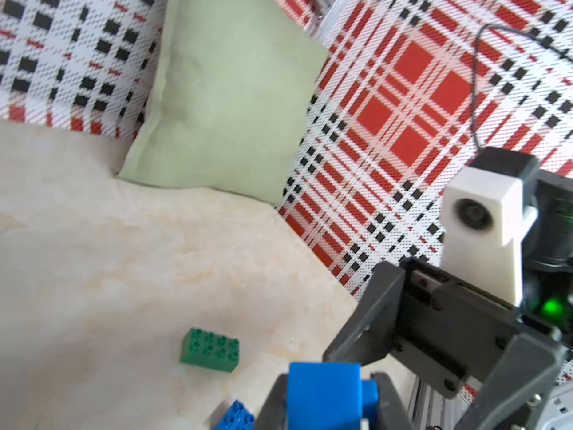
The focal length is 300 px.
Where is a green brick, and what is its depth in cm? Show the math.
Location: (210, 348)
Edge pixels: (182, 344), (238, 357)
Apparent span = √((238 − 182)² + (357 − 344)²) = 57 px
True span ≈ 6.6 cm
Depth = focal length × true span / apparent span = 300 × 6.6 / 57 = 34.7 cm
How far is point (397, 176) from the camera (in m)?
0.747
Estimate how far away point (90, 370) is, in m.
0.277
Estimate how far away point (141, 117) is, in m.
0.623
